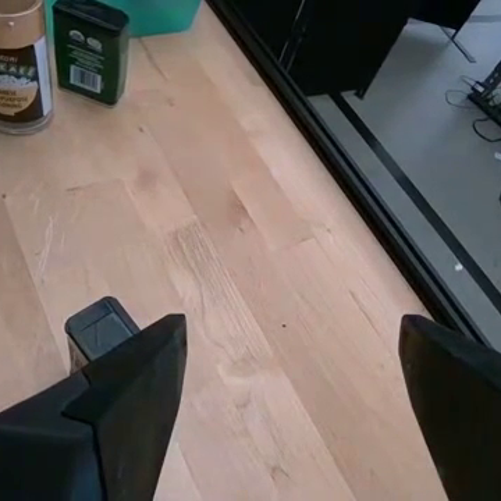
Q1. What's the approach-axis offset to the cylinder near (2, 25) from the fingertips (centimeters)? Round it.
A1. 24

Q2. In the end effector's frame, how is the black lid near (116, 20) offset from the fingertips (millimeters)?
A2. left: 124, up: 107, forward: 322

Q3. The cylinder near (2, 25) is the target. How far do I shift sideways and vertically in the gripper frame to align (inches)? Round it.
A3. left: 7, up: 4

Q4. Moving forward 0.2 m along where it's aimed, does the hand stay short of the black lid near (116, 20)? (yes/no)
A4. yes

